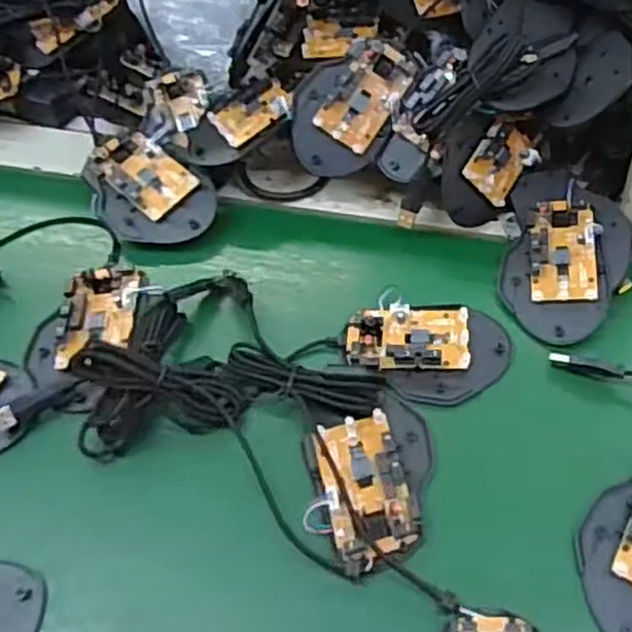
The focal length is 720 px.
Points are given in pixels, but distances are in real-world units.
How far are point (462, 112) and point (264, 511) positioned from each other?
0.922ft

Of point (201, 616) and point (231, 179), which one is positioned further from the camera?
point (231, 179)

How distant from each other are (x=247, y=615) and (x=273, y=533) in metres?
0.039

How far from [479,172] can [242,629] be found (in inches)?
12.40

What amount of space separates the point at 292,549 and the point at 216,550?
0.040m

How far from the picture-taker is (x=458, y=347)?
0.462 meters

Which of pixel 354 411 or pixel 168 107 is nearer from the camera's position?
pixel 354 411

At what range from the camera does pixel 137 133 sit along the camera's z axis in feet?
1.881

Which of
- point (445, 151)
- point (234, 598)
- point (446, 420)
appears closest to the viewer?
point (234, 598)

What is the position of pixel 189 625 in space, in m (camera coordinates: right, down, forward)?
(-0.059, 0.153, 0.407)

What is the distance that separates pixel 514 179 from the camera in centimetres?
52.0

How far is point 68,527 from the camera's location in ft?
1.473

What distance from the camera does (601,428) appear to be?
1.450 ft

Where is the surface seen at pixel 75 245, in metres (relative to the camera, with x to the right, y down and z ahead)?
(-0.170, -0.055, 0.564)

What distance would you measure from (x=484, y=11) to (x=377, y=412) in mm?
303

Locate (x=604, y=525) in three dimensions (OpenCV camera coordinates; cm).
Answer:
(15.9, 11.5, 39.5)

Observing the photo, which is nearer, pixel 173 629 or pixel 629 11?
pixel 173 629

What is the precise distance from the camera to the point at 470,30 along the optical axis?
50.9cm

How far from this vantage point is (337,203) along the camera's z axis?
56.5cm

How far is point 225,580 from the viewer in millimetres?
413

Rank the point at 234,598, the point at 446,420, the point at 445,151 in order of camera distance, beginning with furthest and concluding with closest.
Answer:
the point at 445,151
the point at 446,420
the point at 234,598

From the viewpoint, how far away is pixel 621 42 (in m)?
0.472

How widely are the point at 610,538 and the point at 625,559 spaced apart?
0.015 m
